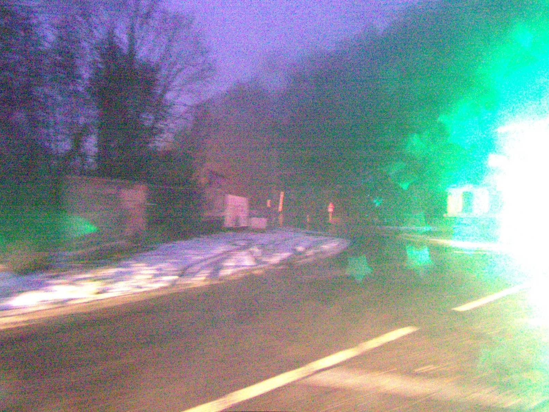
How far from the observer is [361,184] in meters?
52.5

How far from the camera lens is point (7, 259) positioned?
655 centimetres

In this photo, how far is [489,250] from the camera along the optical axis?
13504 millimetres

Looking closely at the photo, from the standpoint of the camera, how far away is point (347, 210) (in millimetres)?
48716

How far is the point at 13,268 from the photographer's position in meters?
6.37

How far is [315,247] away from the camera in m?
11.9

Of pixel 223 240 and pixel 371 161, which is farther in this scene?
pixel 371 161

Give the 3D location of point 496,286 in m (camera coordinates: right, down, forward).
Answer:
(4.26, 1.49, 6.68)

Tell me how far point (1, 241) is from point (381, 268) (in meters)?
8.98

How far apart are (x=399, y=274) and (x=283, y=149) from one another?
17.0 meters

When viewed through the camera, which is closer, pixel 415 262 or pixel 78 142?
pixel 415 262

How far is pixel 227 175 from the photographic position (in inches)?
651

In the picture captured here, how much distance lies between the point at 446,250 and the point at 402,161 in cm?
4089

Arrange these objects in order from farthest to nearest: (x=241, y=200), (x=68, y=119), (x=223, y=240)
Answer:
1. (x=241, y=200)
2. (x=68, y=119)
3. (x=223, y=240)

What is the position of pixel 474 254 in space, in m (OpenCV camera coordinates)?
(6.91, 1.62, 12.01)

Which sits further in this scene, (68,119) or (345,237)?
(345,237)

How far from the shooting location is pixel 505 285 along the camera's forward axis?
6.86 metres

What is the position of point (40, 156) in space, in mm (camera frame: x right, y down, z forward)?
(-7353, -1494, 10297)

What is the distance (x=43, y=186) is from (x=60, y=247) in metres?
6.63

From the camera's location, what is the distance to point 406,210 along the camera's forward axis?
45161mm

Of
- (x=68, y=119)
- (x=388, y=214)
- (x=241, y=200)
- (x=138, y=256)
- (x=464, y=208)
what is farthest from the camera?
(x=388, y=214)

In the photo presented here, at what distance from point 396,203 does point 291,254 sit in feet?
129

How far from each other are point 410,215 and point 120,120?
132 feet
